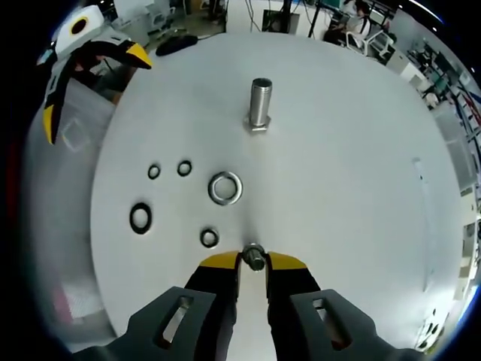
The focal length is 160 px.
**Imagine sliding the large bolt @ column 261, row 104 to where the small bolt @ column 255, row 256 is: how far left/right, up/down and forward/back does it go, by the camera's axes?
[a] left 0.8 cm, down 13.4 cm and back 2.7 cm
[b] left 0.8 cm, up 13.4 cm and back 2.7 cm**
a

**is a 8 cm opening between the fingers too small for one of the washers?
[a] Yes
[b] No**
b

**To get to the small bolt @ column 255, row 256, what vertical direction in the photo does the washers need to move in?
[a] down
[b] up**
a

